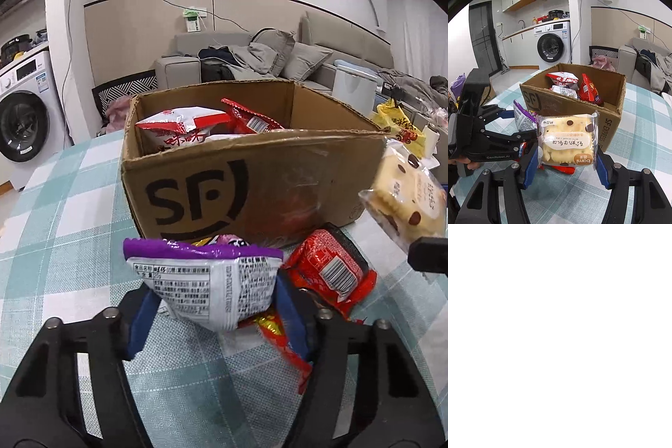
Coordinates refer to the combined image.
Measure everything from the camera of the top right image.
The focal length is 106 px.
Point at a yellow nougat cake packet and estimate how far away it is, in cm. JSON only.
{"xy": [568, 141], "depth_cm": 10.7}
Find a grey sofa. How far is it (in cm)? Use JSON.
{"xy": [626, 61], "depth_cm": 81.2}
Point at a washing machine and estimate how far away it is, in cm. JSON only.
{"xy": [554, 44], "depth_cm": 130.9}
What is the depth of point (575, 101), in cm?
14.5
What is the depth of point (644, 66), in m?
0.73
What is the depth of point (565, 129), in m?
0.12
